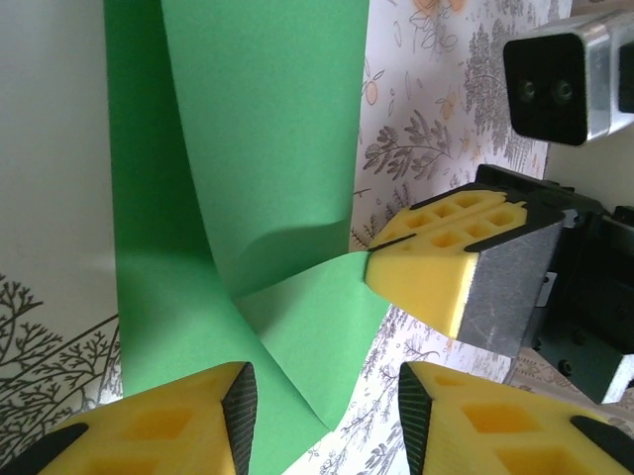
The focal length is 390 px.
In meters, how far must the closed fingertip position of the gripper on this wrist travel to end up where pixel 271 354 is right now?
0.04

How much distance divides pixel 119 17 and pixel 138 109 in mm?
18

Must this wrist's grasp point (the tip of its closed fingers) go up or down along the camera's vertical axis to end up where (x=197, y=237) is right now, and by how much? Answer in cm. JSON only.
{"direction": "up", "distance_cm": 3.5}

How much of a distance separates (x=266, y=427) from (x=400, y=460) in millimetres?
178

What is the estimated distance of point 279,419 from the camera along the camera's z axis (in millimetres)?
149

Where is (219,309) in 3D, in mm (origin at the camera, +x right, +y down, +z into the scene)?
(-30, 21, 116)

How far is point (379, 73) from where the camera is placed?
0.17 metres

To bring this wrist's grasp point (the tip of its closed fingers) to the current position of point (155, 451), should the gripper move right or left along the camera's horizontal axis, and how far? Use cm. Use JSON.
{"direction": "left", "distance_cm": 2.7}

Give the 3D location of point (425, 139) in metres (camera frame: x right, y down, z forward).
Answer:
(0.058, -0.055, 0.214)

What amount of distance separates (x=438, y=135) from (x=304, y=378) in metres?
0.16

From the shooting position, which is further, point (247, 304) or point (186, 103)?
point (247, 304)

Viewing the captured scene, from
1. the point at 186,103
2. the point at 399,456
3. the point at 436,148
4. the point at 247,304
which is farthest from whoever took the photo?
the point at 399,456

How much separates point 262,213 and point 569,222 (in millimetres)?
113

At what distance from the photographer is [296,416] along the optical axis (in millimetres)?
157

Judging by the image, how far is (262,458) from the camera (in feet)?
0.48

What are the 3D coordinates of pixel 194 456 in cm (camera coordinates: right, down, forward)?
(-1.8, 3.2, 5.6)

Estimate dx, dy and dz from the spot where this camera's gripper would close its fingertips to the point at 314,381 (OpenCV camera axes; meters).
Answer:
(-0.004, 0.022, 0.058)

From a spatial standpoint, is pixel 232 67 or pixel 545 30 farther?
pixel 545 30

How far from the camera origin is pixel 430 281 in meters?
0.14

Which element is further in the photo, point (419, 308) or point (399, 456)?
point (399, 456)

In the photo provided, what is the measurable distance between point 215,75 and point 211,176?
0.084 feet

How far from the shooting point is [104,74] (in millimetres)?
80

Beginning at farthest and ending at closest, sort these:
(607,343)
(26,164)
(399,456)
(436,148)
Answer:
(399,456) → (436,148) → (607,343) → (26,164)

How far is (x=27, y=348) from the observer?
77 mm

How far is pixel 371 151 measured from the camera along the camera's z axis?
6.71 inches

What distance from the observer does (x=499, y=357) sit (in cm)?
54.8
